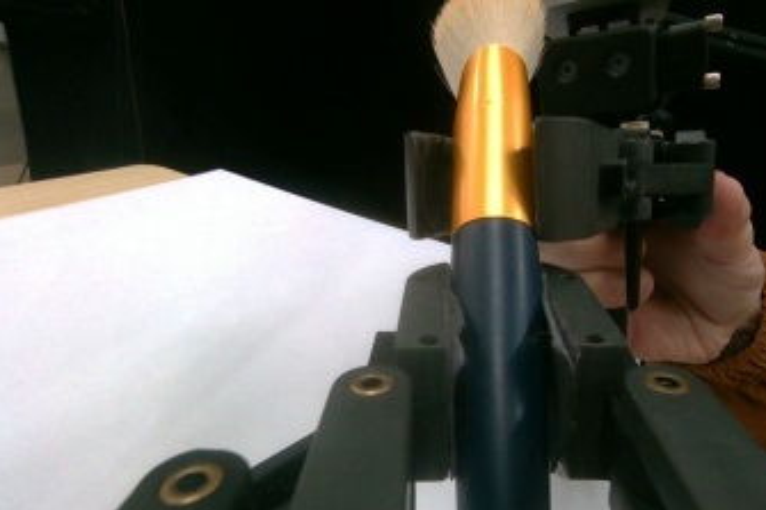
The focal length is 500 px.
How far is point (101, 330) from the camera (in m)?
0.29
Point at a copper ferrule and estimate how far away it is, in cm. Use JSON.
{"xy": [492, 120], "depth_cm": 9.4}
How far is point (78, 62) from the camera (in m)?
1.11
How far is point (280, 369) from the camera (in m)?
0.30
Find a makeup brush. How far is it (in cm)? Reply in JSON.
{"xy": [488, 30], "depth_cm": 10.4}
